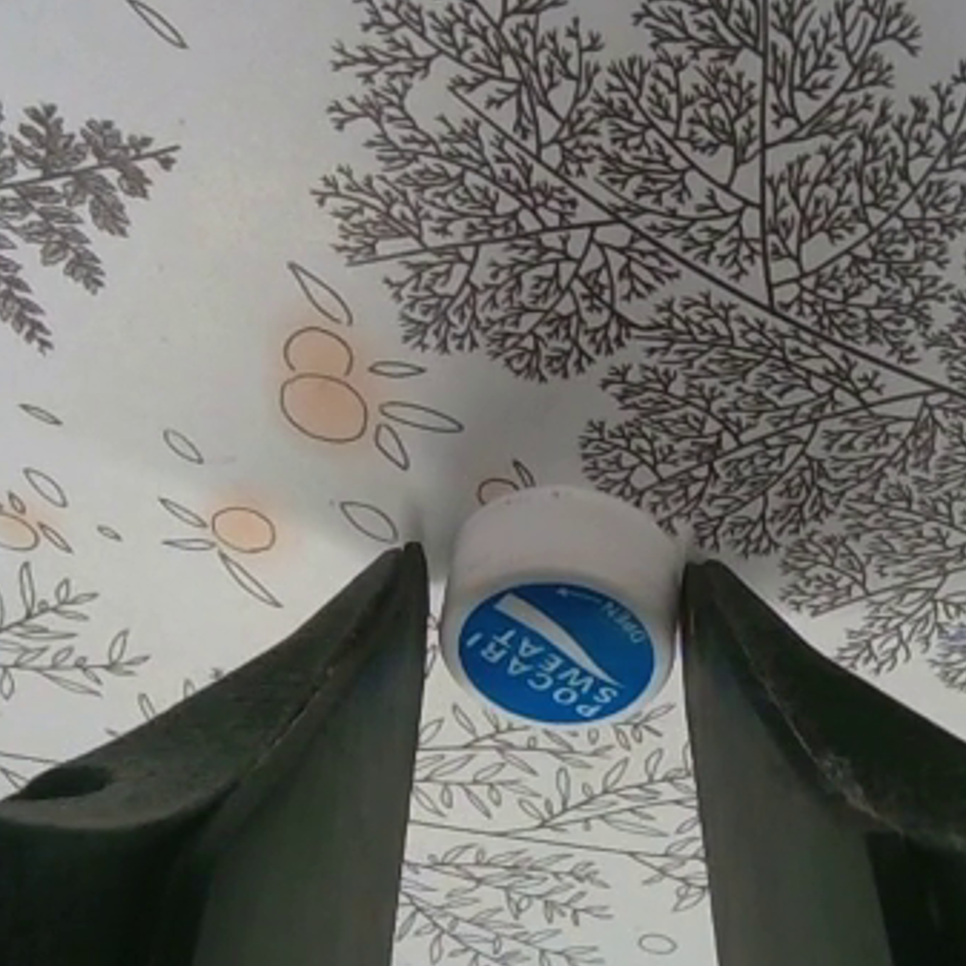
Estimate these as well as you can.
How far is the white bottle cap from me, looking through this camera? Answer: 13.5 cm
